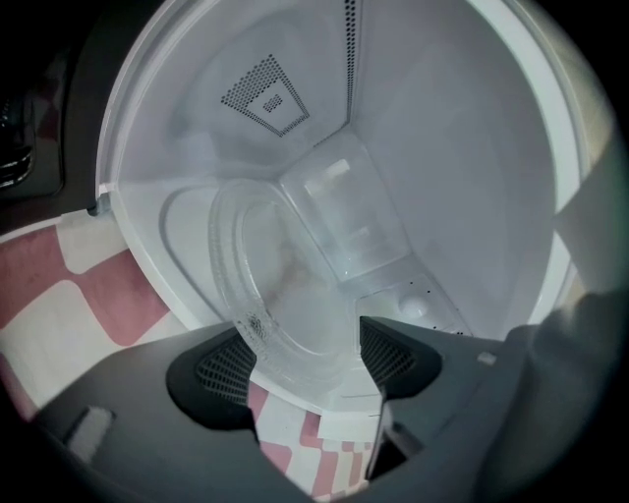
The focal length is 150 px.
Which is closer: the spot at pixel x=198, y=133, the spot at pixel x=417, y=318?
The spot at pixel x=198, y=133

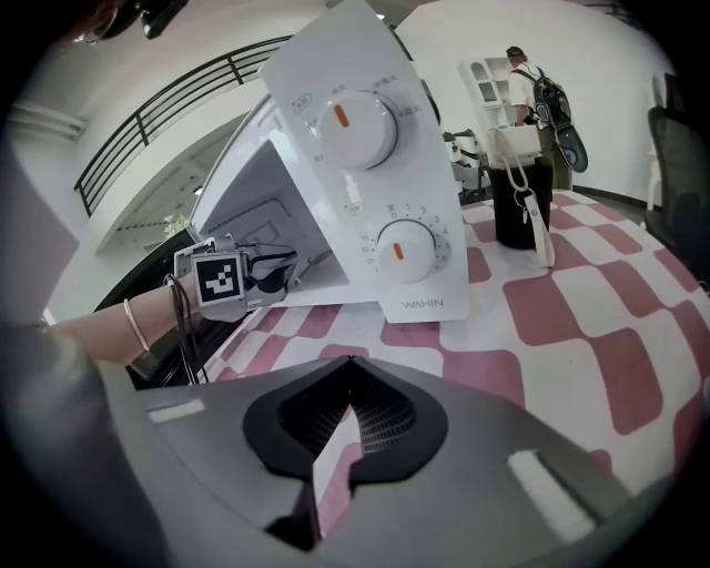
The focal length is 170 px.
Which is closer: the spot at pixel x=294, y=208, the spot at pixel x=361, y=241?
The spot at pixel x=361, y=241

